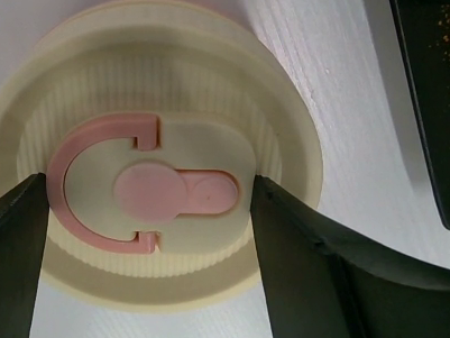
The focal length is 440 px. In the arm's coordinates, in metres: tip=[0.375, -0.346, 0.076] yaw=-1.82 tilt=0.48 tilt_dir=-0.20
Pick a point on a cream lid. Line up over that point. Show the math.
Cream lid: pixel (136, 70)
Going straight down, the gripper lands at: (154, 186)
Offset right in the picture ≈ -0.006 m
Offset up in the picture ≈ 0.041 m
Picture right, in the arm's axes = (cos(yaw), sin(yaw)) = (cos(-1.82), sin(-1.82)) = (-0.247, -0.969)
Picture up, in the arm's axes = (-sin(yaw), cos(yaw)) = (0.969, -0.247)
Move = offset right × picture right + offset up × picture up = -0.006 × (-0.247, -0.969) + 0.041 × (0.969, -0.247) = (0.041, -0.004) m
New position = tip + move = (0.375, -0.346) + (0.041, -0.004) = (0.416, -0.350) m
Distance to move = √(0.041² + (-0.004)²) = 0.041 m
Already lined up (within 0.02 m)? 0.041 ≥ 0.02, so no
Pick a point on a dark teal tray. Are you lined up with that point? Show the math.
Dark teal tray: pixel (428, 81)
Going straight down, the gripper lands at: (154, 186)
Offset right in the picture ≈ 0.106 m
Offset up in the picture ≈ 0.030 m
Picture right, in the arm's axes = (cos(yaw), sin(yaw)) = (cos(-1.82), sin(-1.82)) = (-0.247, -0.969)
Picture up, in the arm's axes = (-sin(yaw), cos(yaw)) = (0.969, -0.247)
Move = offset right × picture right + offset up × picture up = 0.106 × (-0.247, -0.969) + 0.030 × (0.969, -0.247) = (0.003, -0.110) m
New position = tip + move = (0.375, -0.346) + (0.003, -0.110) = (0.378, -0.456) m
Distance to move = √(0.003² + (-0.110)²) = 0.110 m
Lined up (within 0.02 m)? 0.110 ≥ 0.02, so no
